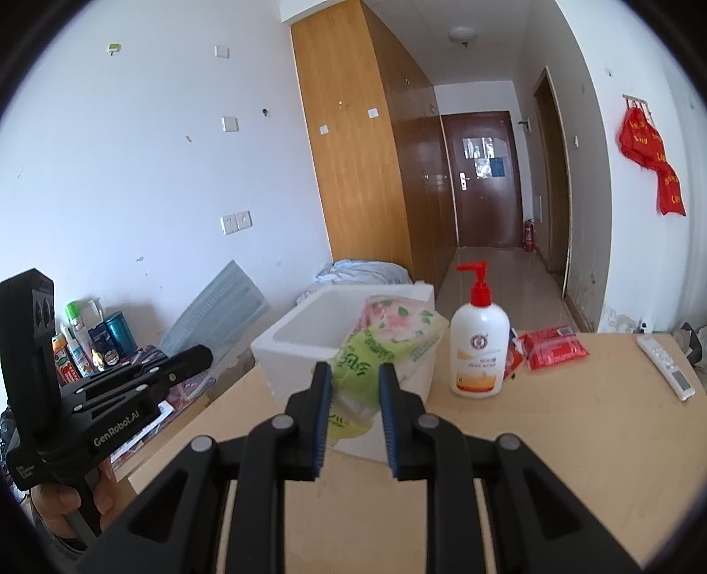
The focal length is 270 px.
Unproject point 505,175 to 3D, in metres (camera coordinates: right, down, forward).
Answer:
(2.152, -1.776, 3.115)

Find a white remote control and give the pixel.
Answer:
(668,366)

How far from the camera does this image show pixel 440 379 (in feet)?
1.351

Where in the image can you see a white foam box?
[283,340]

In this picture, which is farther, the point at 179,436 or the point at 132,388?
the point at 179,436

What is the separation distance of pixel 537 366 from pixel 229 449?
1.473 ft

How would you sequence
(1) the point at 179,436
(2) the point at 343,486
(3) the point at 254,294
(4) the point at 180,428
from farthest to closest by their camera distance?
(4) the point at 180,428 > (1) the point at 179,436 > (2) the point at 343,486 > (3) the point at 254,294

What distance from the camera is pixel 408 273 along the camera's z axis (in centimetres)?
175.4

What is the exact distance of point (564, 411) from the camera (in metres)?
0.272

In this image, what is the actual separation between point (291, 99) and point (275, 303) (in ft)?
4.461

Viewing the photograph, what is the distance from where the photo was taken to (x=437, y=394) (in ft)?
1.253

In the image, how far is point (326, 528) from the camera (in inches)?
8.40

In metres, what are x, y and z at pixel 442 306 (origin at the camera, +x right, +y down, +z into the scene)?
(0.756, 0.050, 2.227)

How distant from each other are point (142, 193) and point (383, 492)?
1.182 metres

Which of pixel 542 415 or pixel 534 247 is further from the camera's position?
pixel 534 247

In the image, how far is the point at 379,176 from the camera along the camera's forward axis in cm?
155.1

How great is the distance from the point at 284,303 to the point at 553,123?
2961mm

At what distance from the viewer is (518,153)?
9.414 feet

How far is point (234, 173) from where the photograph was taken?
1.142 m

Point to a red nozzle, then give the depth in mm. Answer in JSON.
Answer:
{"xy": [480, 296], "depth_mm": 301}
